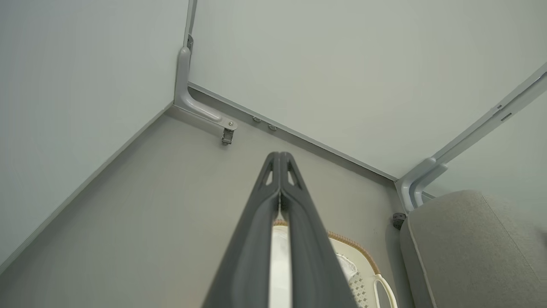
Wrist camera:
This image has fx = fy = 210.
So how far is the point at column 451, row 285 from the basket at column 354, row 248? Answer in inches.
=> approximately 9.9 inches
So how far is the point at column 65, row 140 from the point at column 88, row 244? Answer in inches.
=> approximately 9.0 inches
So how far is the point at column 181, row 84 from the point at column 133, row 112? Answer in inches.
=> approximately 7.2 inches
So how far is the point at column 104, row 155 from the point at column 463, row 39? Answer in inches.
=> approximately 36.0 inches
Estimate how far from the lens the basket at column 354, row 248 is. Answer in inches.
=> approximately 18.3 inches
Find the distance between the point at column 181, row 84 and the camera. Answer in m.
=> approximately 0.597 meters
